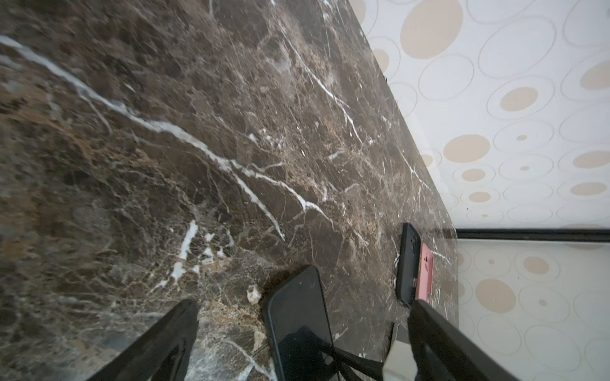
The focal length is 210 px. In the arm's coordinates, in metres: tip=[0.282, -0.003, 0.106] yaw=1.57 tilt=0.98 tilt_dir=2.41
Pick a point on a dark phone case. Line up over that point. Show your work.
Dark phone case: at (407, 269)
Spot straight below the gripper: (207, 282)
Offset right in the image ≈ 0.404 m
Offset up in the image ≈ -0.031 m (measured in the arm's xy plane; from this camera angle, the point appears above the landing spot)
Image right, in the arm's axes = (cos(yaw), sin(yaw)) = (cos(1.57), sin(1.57)) = (0.001, 1.000)
Image up, in the arm's axes = (-sin(yaw), cos(yaw)) = (-1.000, 0.001)
Move = offset right · image right + offset up · image up = 0.404 · (0.001, 1.000) + (-0.031) · (-1.000, 0.001) = (0.031, 0.404) m
Target = tip + move = (0.282, -0.003) + (0.031, 0.404) = (0.313, 0.401) m
Distance to move = √(0.031² + 0.404²) = 0.405 m
Lined up before the move (within 0.02 m)? 0.405 ≥ 0.02, so no
